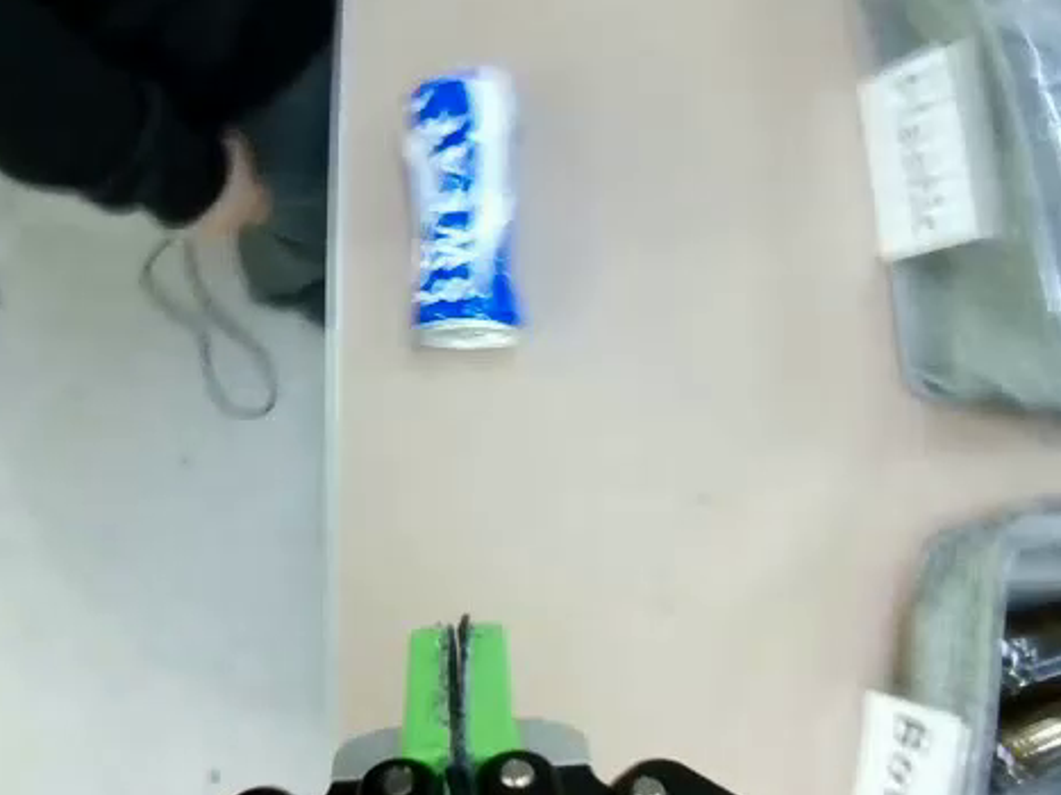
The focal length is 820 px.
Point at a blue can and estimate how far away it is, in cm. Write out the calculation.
Position in the image: (462, 114)
Edges: (413, 210), (513, 208)
Span in pixels = √((513 − 413)² + (210 − 208)²) = 100 px
Physical span ≈ 4.7 cm
Distance = focal length × physical span ÷ span in pixels = 820 × 4.7 ÷ 100 = 38.5 cm
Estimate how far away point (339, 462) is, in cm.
41.9
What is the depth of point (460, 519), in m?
0.414
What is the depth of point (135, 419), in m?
1.338
